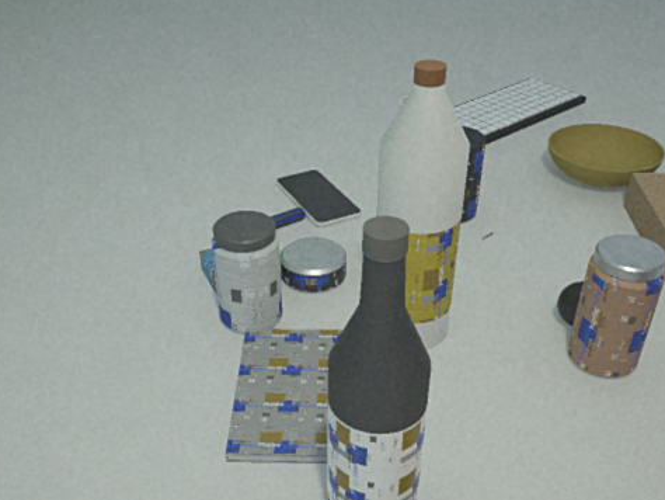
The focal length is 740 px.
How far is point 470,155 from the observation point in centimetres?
100.7

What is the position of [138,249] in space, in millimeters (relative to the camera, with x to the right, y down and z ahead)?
(-268, -1, 1013)

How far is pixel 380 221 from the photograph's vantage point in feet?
1.602

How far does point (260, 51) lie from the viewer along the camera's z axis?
1.700 metres

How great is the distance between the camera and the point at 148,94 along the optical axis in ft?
4.879

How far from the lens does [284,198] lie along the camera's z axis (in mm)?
1131

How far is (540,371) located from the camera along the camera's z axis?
0.809m

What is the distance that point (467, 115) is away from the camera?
4.417 feet

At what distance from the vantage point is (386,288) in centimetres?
49.0

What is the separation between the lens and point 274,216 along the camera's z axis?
3.438 ft
